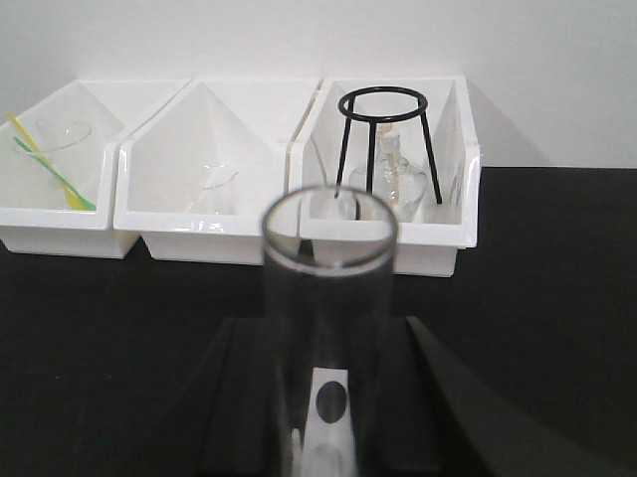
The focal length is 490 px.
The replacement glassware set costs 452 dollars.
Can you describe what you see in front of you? I see a dark work surface with a row of three white open bins along the back, in front of a pale wall. The bins hold clear glass-like items, a black ring-shaped stand and some thin coloured sticks. Close to me, a blurry clear cylinder stands in the middle, with dark shapes at the bottom of the view that may be part of my gripper.
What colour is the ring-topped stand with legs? Black.
Along the viewing direction, how far away is the point at (352, 71), in cm? Round it. Roughly 56 cm.
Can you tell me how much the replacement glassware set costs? The replacement glassware set costs 452 dollars.
Given the point at (378, 231) and the point at (328, 269), return the one closer to the camera. The point at (328, 269).
